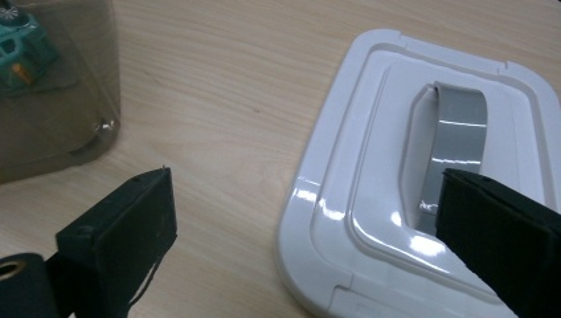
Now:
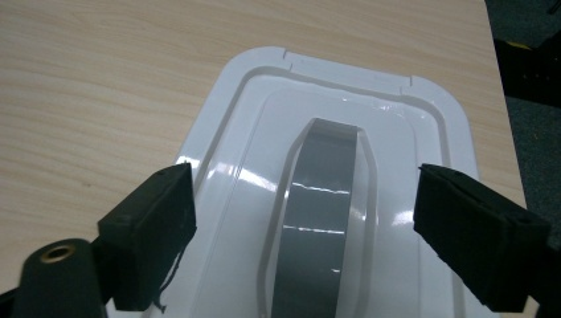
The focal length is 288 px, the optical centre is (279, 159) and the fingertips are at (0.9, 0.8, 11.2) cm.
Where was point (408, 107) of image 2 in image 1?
[503, 85]
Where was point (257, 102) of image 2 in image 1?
[379, 70]
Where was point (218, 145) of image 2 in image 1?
[354, 98]
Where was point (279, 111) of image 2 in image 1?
[398, 78]
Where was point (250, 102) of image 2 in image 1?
[374, 69]
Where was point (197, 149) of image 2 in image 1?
[341, 97]
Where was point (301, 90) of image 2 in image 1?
[413, 64]
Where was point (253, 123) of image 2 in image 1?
[378, 85]
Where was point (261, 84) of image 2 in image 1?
[381, 57]
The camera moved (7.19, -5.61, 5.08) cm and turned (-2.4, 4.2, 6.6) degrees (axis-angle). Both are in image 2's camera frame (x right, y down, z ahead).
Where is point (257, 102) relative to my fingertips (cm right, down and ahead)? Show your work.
Same point in image 1: (379, 70)
Lens distortion: small
Corrected for the turn = (379, 70) rotated by (2.4, -4.2, -6.6) degrees = (346, 49)
Shift in x = 346 - 257 = 89 px
Pixels from centre = 346 - 279 = 67 px
Depth = (focal length * move right - pixels from centre * move ahead) / shift = (288 * 7.19 - 67 * 5.08) / 89 = (2070.72 - 340.36) / 89 = 1730.36 / 89 = 19.4 cm
Right of the camera = (x - centre x) * depth / focal length = (257 - 279) * 19.4 / 288 = -1.5 cm
Down from the camera = (y - centre y) * depth / focal length = (102 - 159) * 19.4 / 288 = -3.8 cm
Offset = (right, down, depth) - fingertips = (-1.5, -3.8, 19.4) - (0.9, 0.8, 11.2) = (-2.4, -4.6, 8.2) cm
Between the fingers? no
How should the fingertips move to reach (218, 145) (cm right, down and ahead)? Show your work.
Same point in image 1: (354, 98)
Lens distortion: small
Corrected for the turn = (354, 98) rotated by (2.4, -4.2, -6.6) degrees = (324, 79)
Shift in x = 324 - 218 = 106 px
Pixels from centre = 324 - 279 = 45 px
Depth = (focal length * move right - pixels from centre * move ahead) / shift = (288 * 7.19 - 45 * 5.08) / 106 = (2070.72 - 228.6) / 106 = 1842.12 / 106 = 17.4 cm
Right of the camera = (x - centre x) * depth / focal length = (218 - 279) * 17.4 / 288 = -3.7 cm
Down from the camera = (y - centre y) * depth / focal length = (145 - 159) * 17.4 / 288 = -0.8 cm
Offset = (right, down, depth) - fingertips = (-3.7, -0.8, 17.4) - (0.9, 0.8, 11.2) = (-4.6, -1.6, 6.2) cm
Between the fingers? no
